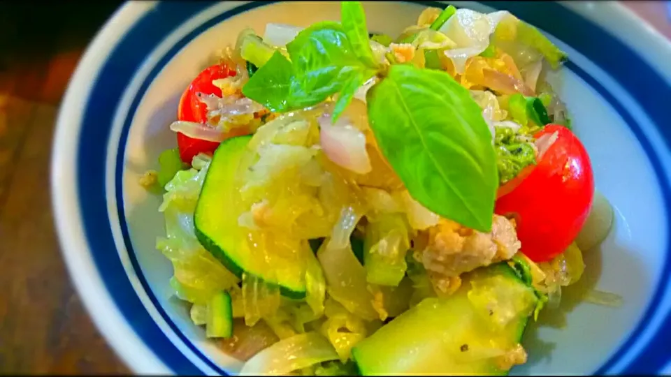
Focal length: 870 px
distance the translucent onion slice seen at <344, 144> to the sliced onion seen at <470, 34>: 6 centimeters
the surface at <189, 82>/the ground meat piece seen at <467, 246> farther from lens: the surface at <189, 82>
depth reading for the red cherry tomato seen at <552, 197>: 20 centimeters
